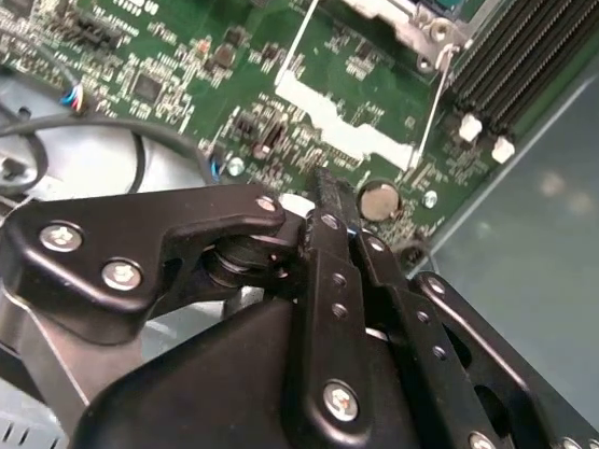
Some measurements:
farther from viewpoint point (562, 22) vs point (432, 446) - Point (562, 22)
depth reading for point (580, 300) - 15 cm
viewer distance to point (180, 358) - 7 cm
